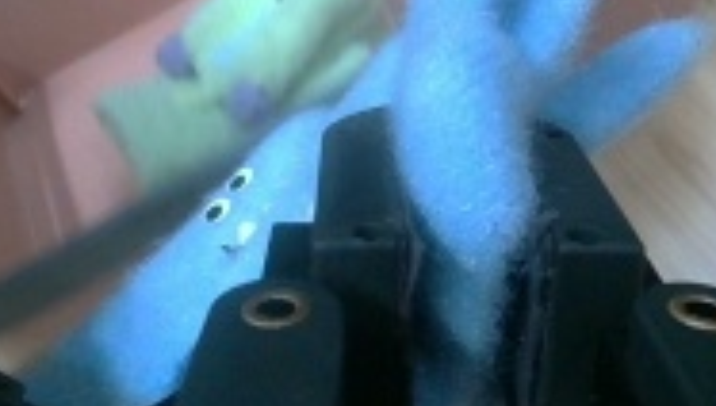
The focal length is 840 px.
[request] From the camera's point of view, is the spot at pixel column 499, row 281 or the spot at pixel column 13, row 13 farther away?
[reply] the spot at pixel column 13, row 13
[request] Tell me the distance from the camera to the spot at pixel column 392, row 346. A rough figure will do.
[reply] roughly 8 centimetres
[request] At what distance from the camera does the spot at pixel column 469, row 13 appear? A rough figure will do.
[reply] roughly 10 centimetres
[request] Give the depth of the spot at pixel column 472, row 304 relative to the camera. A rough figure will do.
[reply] roughly 9 centimetres
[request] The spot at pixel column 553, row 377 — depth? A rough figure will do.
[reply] roughly 8 centimetres
